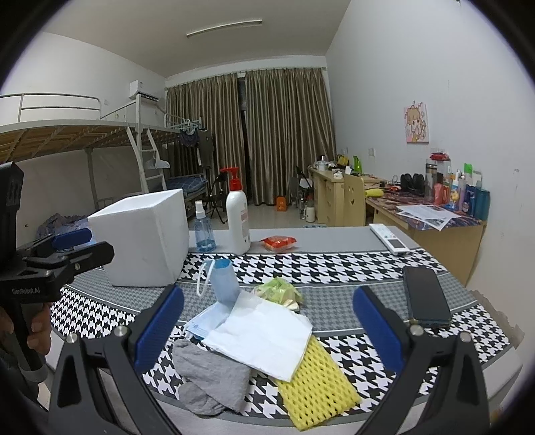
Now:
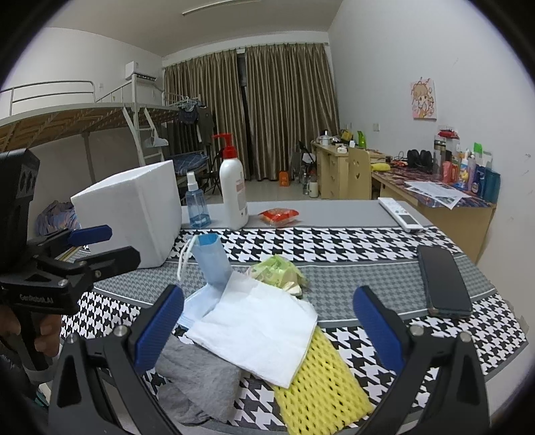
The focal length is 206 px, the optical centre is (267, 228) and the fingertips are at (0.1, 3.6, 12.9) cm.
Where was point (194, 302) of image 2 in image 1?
[206, 316]
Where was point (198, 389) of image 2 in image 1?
[215, 385]
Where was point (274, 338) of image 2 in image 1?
[277, 343]
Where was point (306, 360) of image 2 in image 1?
[303, 361]
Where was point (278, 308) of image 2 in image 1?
[280, 320]
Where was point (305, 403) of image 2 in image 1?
[304, 394]
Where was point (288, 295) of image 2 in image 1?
[288, 310]
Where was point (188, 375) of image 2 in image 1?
[206, 374]
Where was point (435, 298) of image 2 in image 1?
[416, 312]
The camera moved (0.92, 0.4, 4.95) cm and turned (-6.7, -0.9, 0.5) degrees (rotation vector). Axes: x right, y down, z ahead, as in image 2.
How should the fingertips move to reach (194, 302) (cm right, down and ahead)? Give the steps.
Match in image 1: (206, 316)
Lens distortion: noticeable, but triangulation still works here
Corrected for the turn = (206, 316) rotated by (6.7, 0.9, -0.5) degrees = (213, 289)
Shift in x = 213 − 194 = 19 px
Pixels from centre = 213 − 267 = -54 px
Depth = (focal length × move right − pixels from centre × move ahead) ÷ shift = (206 × 0.92 − (-54) × 4.95) ÷ 19 = (189.52 − (-267.3)) ÷ 19 = 456.82 ÷ 19 = 24.0 cm
Right of the camera ≈ -9.5 cm
Down from the camera ≈ 9.6 cm
Offset = (right, down, depth) − fingertips = (-9.5, 9.6, 24.0) − (0.1, 3.6, 12.9) = (-9.6, 6.0, 11.1) cm
Between the fingers? no
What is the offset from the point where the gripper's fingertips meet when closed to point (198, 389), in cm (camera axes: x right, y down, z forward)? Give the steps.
Match in image 1: (215, 385)
Lens distortion: noticeable, but triangulation still works here
Corrected for the turn = (215, 385) rotated by (6.7, 0.9, -0.5) degrees = (223, 350)
Shift in y = 350 − 389 = -39 px
Pixels from centre = 350 − 228 = 122 px
Depth = (focal length × move down − pixels from centre × move ahead) ÷ shift = (206 × 0.4 − 122 × 4.95) ÷ (-39) = (82.4 − 603.9) ÷ (-39) = -521.5 ÷ (-39) = 13.4 cm
Right of the camera ≈ -6.3 cm
Down from the camera ≈ 14.5 cm
Offset = (right, down, depth) − fingertips = (-6.3, 14.5, 13.4) − (0.1, 3.6, 12.9) = (-6.4, 10.9, 0.5) cm
Between the fingers? no
